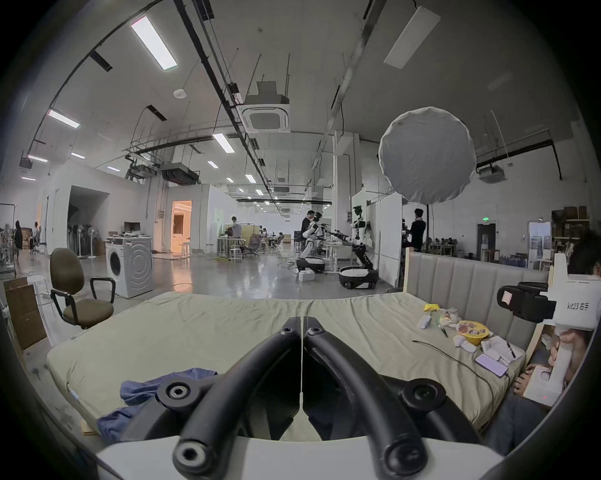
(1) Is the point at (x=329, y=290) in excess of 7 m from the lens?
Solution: nope
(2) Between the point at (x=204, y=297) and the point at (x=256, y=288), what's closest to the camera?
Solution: the point at (x=204, y=297)
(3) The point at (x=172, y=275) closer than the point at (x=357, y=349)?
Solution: nope
